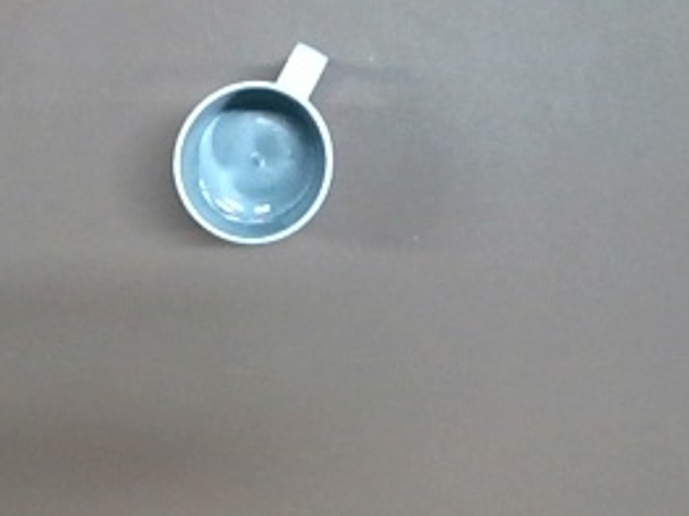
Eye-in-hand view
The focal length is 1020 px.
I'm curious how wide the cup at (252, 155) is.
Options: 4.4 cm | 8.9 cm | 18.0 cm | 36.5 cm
8.9 cm
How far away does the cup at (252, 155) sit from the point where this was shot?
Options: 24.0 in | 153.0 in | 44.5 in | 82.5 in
24.0 in
